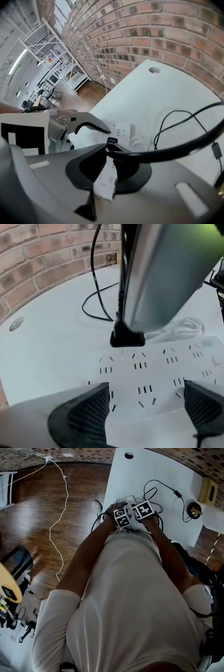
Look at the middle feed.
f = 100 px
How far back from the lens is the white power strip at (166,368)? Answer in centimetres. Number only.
11.3
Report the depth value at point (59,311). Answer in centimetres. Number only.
27.4
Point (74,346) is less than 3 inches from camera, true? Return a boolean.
False
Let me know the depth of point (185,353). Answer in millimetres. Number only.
113
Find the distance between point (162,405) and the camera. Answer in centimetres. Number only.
8.3
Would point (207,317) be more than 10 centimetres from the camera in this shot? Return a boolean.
True
